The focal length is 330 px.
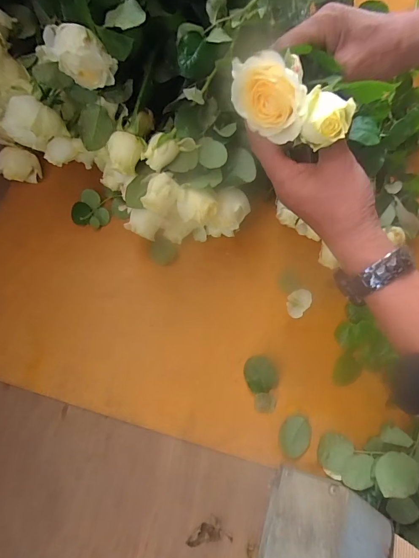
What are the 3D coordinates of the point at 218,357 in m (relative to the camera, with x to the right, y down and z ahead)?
(0.013, 0.106, 0.429)

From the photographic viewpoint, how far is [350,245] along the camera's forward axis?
10.79 inches

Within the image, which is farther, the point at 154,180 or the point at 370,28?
the point at 154,180

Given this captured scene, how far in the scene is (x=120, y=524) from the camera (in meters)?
0.371

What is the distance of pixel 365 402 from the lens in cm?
41.3

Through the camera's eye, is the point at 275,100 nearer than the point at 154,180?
Yes

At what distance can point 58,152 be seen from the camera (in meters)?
0.407

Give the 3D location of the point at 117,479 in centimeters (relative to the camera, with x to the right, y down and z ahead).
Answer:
(-11.2, 24.4, 38.8)

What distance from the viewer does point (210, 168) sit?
38.6 cm

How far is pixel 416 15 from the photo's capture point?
290 millimetres

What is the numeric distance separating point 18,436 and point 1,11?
1.648ft

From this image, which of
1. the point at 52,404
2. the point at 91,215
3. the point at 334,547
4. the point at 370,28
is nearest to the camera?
the point at 370,28

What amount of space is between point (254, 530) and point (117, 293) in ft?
1.111

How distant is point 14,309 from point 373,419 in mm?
491

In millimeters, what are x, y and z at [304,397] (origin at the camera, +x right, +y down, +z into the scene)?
(124, 155, 417)

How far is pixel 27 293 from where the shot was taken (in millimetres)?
446

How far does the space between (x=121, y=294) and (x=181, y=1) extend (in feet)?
1.193

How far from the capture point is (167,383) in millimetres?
416

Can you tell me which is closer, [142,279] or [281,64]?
[281,64]

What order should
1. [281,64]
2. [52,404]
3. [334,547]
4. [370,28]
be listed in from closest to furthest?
[281,64]
[370,28]
[334,547]
[52,404]

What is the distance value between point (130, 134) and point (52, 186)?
0.549 ft

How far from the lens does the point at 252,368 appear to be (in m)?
0.424

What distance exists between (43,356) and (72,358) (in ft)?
0.126
